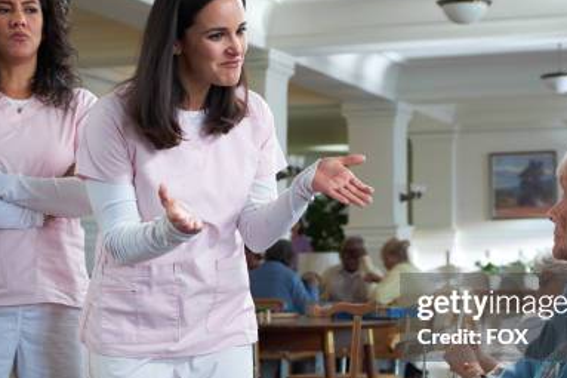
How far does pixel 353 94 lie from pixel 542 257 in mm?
16380

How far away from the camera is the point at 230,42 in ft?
11.6

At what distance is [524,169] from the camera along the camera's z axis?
91.3 feet

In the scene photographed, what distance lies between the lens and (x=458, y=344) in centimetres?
465

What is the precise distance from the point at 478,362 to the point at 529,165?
2287 cm

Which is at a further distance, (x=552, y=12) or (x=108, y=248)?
(x=552, y=12)

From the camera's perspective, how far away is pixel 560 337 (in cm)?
352

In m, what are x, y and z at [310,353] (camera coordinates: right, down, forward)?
(0.17, 1.02, 12.53)

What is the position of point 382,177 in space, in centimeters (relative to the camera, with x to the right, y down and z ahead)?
(111, -13, 2259)

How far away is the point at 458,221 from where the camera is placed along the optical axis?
2835 centimetres

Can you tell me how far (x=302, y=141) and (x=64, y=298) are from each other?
3037cm

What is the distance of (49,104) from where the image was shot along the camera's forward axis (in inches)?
173

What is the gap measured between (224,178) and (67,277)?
888 millimetres

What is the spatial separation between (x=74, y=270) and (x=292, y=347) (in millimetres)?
6833

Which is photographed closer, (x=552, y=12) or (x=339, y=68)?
(x=552, y=12)

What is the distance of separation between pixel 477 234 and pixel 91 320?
24923 millimetres

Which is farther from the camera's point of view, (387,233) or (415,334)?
(387,233)

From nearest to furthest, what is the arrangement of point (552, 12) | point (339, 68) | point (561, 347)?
point (561, 347), point (552, 12), point (339, 68)

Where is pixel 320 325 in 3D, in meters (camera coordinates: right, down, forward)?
(0.20, 0.74, 10.93)

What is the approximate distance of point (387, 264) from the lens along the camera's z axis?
16706 mm

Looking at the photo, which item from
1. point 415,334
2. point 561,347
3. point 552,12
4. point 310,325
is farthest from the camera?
point 552,12

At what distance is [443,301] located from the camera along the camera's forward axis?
13.8 ft

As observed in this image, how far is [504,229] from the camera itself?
28105 mm
